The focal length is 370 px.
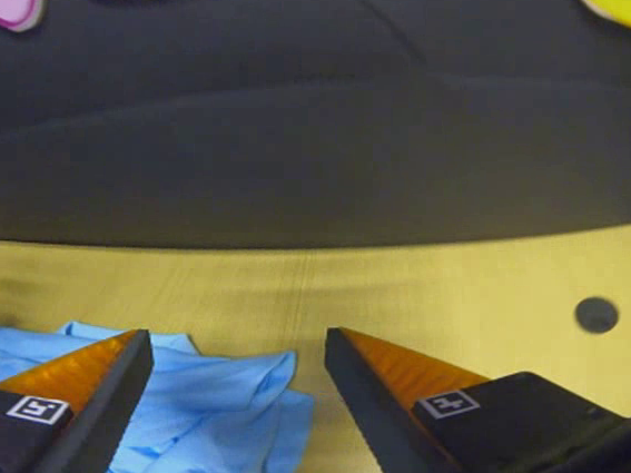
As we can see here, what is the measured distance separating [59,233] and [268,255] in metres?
0.341

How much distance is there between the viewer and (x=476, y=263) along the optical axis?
428 millimetres

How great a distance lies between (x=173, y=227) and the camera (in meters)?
0.419

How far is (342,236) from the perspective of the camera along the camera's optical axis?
1.426 feet

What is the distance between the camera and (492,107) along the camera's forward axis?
270 mm

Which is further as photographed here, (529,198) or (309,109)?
(529,198)

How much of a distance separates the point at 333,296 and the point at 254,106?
257 mm

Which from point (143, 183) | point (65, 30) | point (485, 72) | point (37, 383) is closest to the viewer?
point (37, 383)

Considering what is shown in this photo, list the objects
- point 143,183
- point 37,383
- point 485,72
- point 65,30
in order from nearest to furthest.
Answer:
point 37,383 < point 65,30 < point 485,72 < point 143,183

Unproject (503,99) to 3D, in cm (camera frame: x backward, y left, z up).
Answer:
(-26.2, -17.8, 12.8)

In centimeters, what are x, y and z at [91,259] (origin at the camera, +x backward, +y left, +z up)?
(-46.9, 35.4, -5.3)

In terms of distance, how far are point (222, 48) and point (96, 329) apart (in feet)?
1.230

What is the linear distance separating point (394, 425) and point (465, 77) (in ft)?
0.907

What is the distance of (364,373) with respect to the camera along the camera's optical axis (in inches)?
4.59

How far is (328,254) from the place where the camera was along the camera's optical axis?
0.460m

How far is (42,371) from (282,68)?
258 mm

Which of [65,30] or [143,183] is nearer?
[65,30]

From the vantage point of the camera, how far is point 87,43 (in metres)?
0.180

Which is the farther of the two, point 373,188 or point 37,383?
point 373,188

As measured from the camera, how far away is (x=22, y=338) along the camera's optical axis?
31.0cm

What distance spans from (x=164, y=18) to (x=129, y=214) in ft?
0.952

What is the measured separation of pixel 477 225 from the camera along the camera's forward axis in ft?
1.373

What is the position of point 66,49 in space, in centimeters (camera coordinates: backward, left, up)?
(-17.8, 18.7, 16.4)
